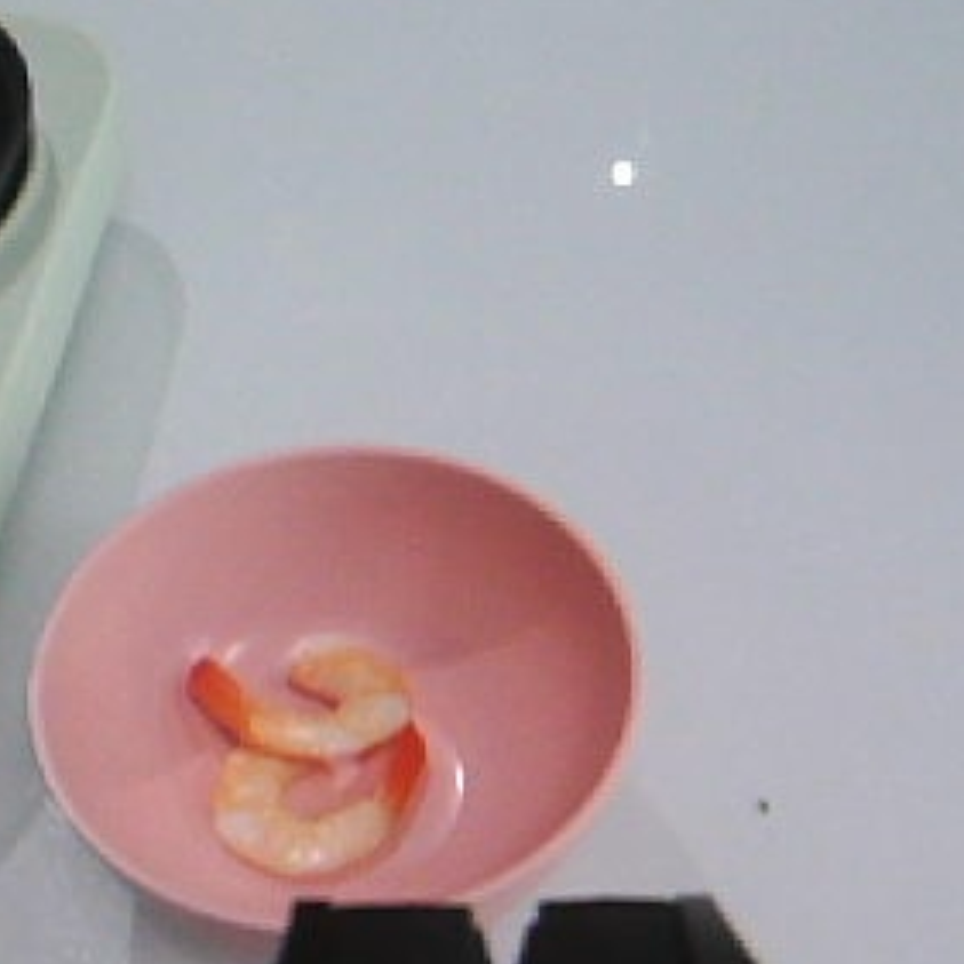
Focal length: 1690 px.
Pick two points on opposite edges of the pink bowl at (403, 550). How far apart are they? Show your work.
Actual size ≈ 13.3 cm
Opposite edges: (31, 720), (634, 648)
Size in the image = √((634 − 31)² + (720 − 648)²) = 607 px
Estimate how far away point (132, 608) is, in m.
0.40
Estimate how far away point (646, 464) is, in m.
0.50
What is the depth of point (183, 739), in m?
0.41
